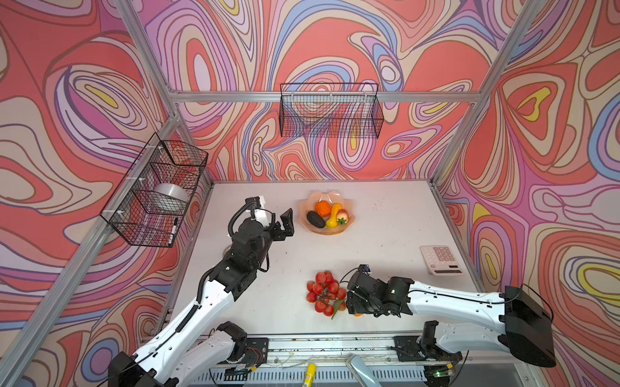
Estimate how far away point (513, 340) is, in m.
0.420
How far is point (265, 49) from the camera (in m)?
0.829
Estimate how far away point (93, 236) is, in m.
0.591
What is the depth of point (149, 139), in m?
0.773
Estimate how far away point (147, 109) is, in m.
0.820
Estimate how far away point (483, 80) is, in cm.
89.4
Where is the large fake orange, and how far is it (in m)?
(323, 207), 1.051 m
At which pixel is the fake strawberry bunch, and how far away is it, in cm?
(327, 295), 82.8 cm
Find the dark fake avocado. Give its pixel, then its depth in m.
(317, 220), 1.030 m
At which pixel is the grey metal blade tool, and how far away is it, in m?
(355, 362), 0.683 m
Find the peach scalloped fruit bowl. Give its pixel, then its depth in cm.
(305, 205), 109.4 cm
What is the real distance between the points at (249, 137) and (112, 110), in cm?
50.5
